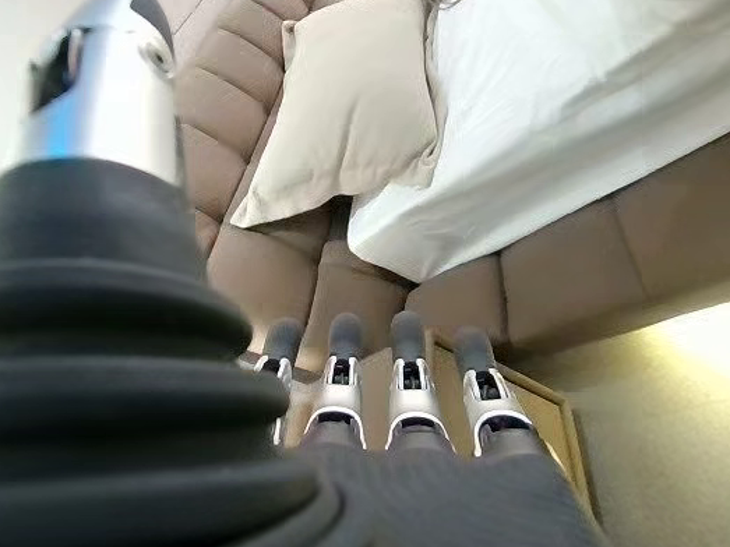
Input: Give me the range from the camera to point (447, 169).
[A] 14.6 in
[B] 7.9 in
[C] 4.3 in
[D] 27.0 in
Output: [D] 27.0 in
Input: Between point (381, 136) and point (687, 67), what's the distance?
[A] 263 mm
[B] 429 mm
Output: [B] 429 mm
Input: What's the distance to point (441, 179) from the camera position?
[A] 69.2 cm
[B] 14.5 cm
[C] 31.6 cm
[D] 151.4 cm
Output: [A] 69.2 cm
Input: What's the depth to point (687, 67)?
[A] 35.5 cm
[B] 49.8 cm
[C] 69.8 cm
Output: [B] 49.8 cm
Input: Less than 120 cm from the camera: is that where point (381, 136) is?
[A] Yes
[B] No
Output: [A] Yes
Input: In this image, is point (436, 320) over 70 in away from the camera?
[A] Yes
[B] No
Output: [B] No
